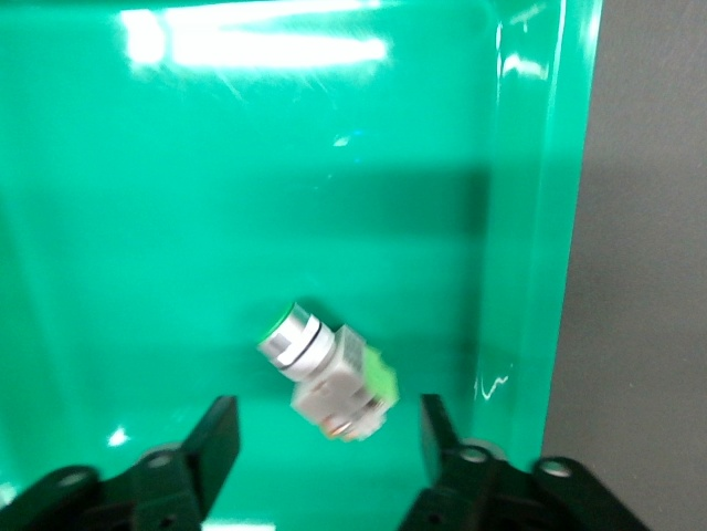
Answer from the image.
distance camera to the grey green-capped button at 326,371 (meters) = 0.180
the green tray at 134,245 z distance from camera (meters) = 0.196
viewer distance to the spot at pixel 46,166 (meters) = 0.185
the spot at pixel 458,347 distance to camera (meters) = 0.210
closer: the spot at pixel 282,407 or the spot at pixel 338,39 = spot at pixel 338,39
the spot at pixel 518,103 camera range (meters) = 0.162
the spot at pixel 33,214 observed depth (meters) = 0.192
